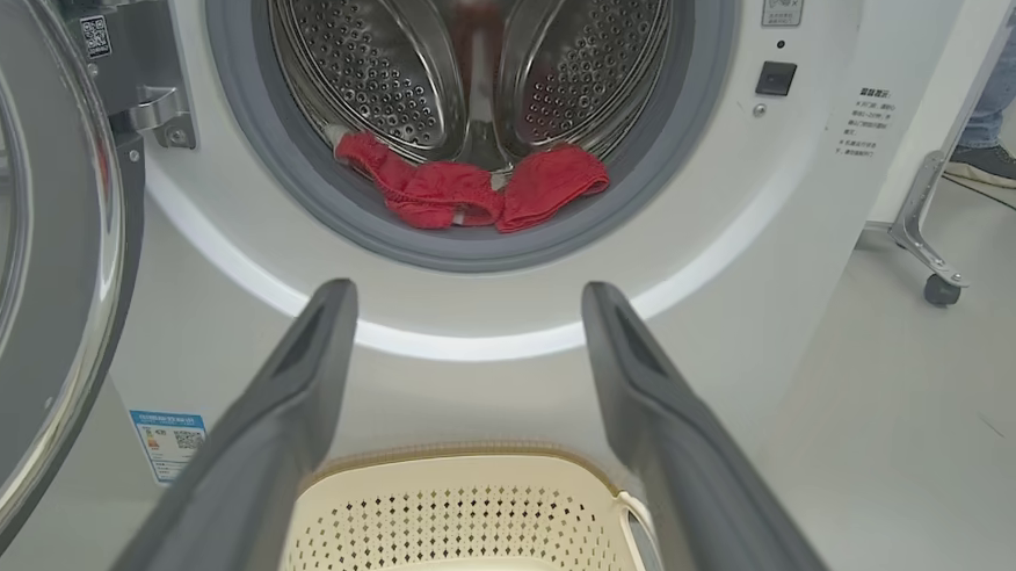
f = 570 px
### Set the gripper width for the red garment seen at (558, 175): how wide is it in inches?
2.9 in

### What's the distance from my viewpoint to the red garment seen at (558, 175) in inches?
16.1 in

